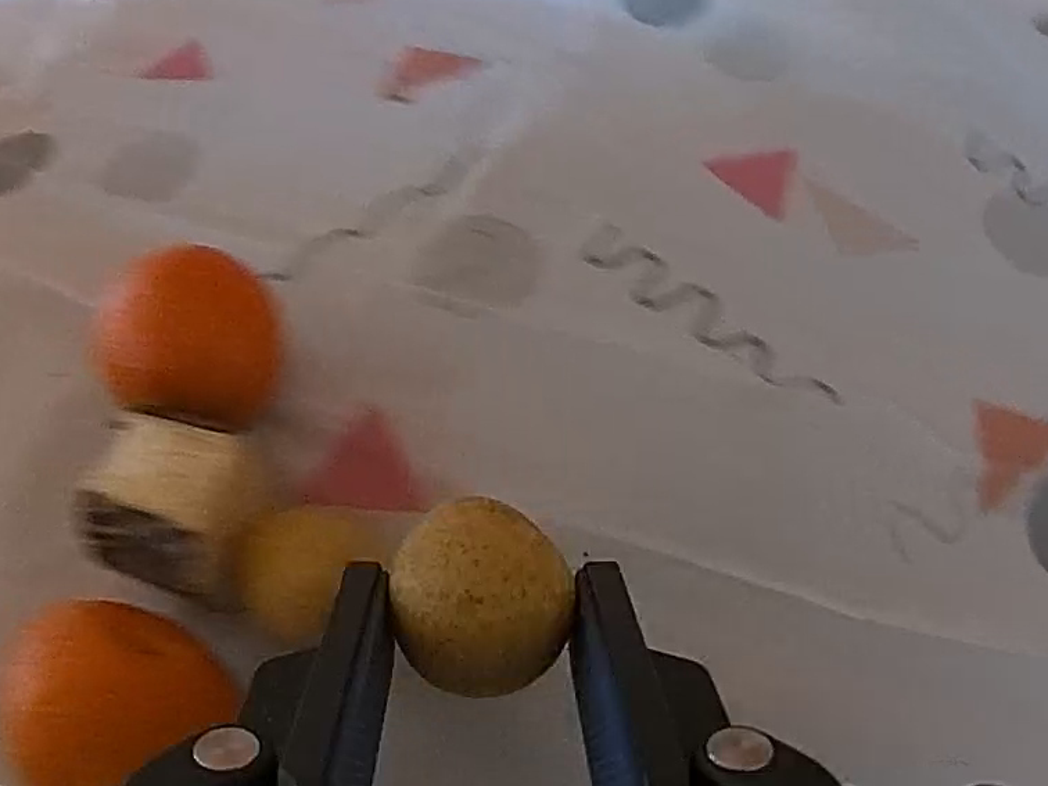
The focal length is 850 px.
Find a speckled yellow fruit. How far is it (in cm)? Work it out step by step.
Position in the image: (478, 582)
Edge pixels: (410, 532), (545, 667)
Span in the image = sqrt((545 - 410)**2 + (667 - 532)**2) = 191 px
Real span ~ 2.6 cm
Depth = focal length * real span / span in the image = 850 * 2.6 / 191 = 11.6 cm
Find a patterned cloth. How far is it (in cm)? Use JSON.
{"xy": [1025, 351], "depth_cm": 16.8}
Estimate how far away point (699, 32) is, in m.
0.24
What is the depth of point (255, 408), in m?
0.17
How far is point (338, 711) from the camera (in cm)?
8.4
